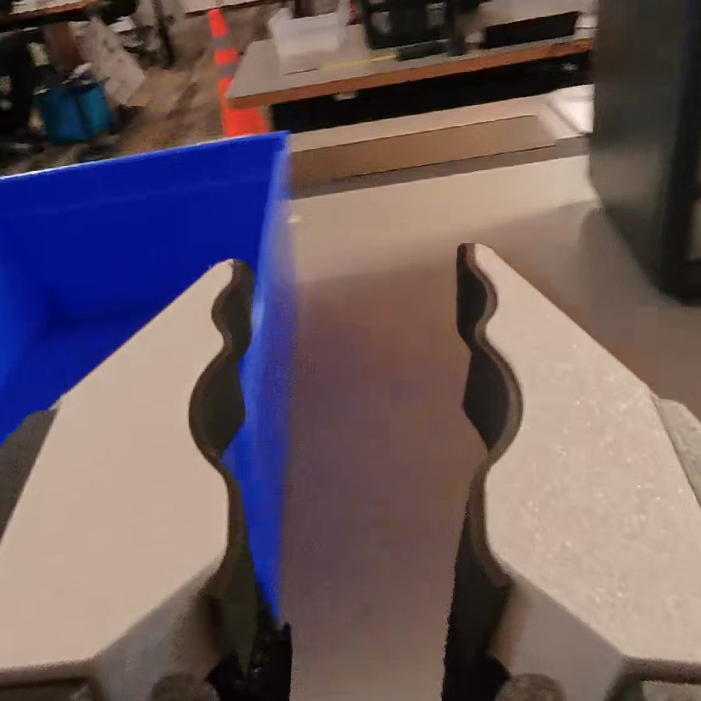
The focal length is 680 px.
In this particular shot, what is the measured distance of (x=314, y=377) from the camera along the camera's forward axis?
0.385 meters

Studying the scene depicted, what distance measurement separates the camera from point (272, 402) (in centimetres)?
28.6

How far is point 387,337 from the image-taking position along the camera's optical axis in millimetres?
404

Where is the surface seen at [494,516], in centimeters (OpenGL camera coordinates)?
(1.6, -1.9, -7.8)

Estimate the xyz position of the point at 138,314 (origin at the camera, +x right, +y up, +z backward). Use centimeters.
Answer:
(-14.7, 2.6, -47.7)

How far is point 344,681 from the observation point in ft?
0.783

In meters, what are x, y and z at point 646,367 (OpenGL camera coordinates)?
(0.151, -0.008, -0.346)

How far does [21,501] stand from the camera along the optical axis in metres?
0.080

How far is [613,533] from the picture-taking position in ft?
0.247

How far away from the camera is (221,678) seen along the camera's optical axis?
221mm

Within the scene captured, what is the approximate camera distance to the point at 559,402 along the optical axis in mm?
93

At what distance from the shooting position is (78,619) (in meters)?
0.067
